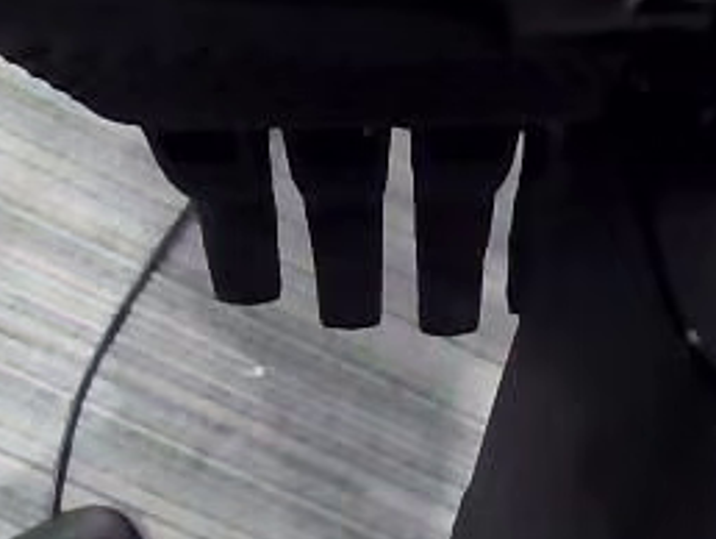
Do you think the spot at (709, 523) or the spot at (265, 276) is closer to the camera? It looks like the spot at (709, 523) is nearer.
Which one is deeper in the image, the spot at (392, 487) or the spot at (642, 334)? The spot at (392, 487) is farther.
How far away from the viewer does the spot at (556, 226) sit in millimeters? The camera is 64 millimetres from the spot at (556, 226).
How far off is the spot at (220, 81) from whoever took this picture in millimeters? It's roughly 69 millimetres from the lens.
please estimate depth for the spot at (228, 268)
(Unit: millimeters) Maybe 154 millimetres.
how far away is the spot at (265, 276) from the spot at (556, 226)
(Unit: millimeters) About 100 millimetres apart.
How distant is the spot at (228, 268) from the spot at (392, 487) in millimeters? It comes to 465 millimetres.
